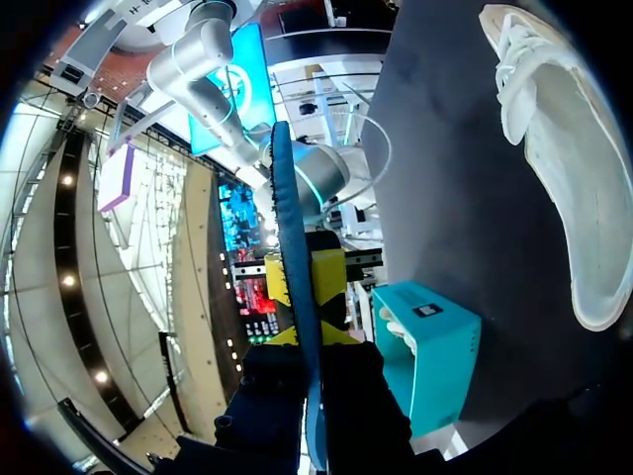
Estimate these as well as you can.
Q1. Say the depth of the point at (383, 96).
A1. That's 0.50 m.

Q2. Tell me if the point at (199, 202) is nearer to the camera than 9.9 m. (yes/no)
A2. Yes.

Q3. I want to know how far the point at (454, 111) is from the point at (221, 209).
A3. They're about 6.78 m apart.

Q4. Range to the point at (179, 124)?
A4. Around 2.47 m.

